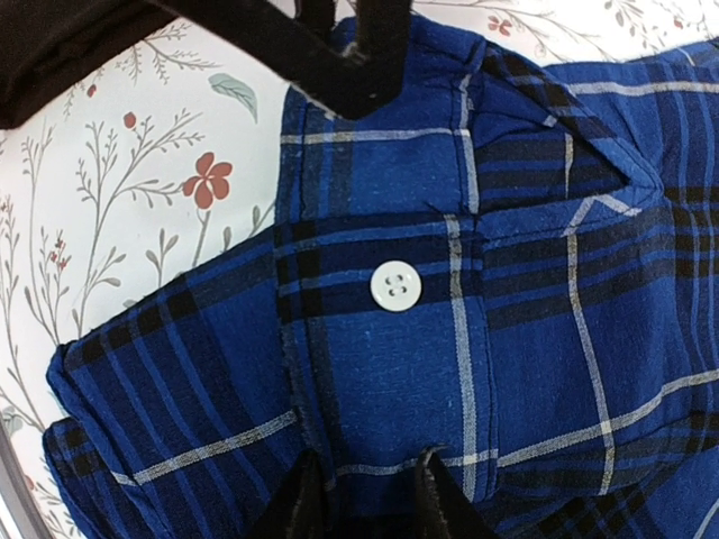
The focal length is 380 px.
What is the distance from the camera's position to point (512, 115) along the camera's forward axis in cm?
10.7

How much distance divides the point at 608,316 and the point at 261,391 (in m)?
0.10

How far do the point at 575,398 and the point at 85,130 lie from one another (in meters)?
0.20

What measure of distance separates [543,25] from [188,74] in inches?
6.06

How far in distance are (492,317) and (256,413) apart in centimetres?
6.7

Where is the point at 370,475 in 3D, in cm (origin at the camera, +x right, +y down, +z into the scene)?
(0.2, 5.3, 8.7)

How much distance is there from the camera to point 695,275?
9.6 cm

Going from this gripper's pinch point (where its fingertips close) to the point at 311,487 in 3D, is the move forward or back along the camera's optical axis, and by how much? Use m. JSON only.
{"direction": "back", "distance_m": 0.020}

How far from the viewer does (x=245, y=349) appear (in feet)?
0.31

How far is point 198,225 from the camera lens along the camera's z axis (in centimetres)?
11.7

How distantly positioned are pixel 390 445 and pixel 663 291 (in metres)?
0.10

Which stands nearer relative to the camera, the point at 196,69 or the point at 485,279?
the point at 485,279

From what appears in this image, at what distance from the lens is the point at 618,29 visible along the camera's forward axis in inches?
5.35

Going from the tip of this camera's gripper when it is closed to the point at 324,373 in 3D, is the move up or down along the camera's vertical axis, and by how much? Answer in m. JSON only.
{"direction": "up", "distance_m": 0.026}

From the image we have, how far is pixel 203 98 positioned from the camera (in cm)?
12.7

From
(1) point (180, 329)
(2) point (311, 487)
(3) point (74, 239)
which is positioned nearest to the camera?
(2) point (311, 487)

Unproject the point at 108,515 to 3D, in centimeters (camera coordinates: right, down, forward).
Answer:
(-7.2, 7.1, 7.7)

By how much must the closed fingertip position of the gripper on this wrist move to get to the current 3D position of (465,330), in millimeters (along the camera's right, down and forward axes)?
(25, -36, 0)

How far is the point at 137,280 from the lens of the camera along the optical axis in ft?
0.37

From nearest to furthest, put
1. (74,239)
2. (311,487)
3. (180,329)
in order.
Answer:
(311,487)
(180,329)
(74,239)

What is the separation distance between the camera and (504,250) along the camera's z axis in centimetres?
10.0

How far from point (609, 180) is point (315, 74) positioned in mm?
94

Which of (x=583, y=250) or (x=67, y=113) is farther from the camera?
(x=67, y=113)

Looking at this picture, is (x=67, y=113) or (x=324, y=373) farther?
(x=67, y=113)

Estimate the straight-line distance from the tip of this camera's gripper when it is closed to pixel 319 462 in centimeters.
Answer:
1.6

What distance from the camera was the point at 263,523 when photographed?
60 millimetres

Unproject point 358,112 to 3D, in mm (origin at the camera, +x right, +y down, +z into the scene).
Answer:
(-1, -34, 80)
